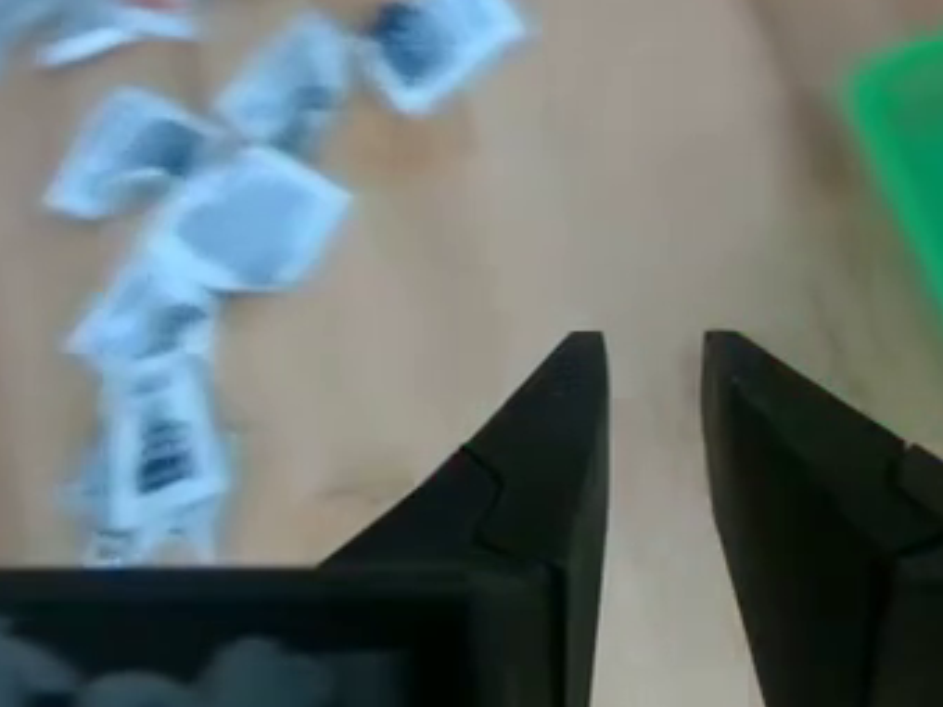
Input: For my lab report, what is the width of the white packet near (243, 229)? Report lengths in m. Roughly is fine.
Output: 0.05
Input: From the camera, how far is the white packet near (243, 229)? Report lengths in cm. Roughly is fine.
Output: 29
